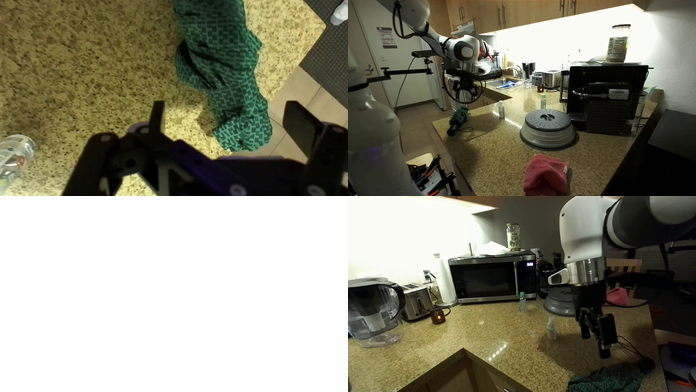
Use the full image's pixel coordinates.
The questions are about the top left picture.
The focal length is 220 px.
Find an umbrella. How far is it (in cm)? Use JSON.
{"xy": [219, 48], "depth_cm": 21.1}
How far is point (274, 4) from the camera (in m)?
0.274
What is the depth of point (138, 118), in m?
0.267
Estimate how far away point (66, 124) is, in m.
0.249
